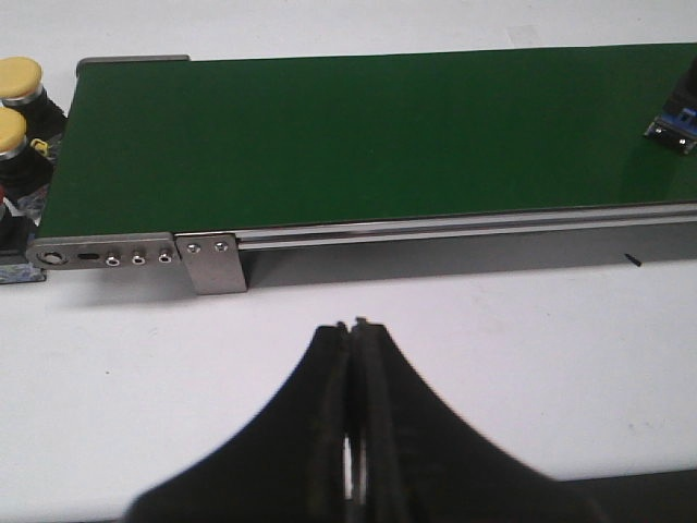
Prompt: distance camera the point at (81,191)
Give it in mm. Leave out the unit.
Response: 320

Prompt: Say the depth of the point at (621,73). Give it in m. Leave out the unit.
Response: 0.398

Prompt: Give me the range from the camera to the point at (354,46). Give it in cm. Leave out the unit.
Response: 51.5

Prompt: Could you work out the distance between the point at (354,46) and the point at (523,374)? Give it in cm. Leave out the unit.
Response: 33.8

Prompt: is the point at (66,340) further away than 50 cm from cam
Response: no

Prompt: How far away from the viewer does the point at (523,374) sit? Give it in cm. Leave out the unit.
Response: 34.1

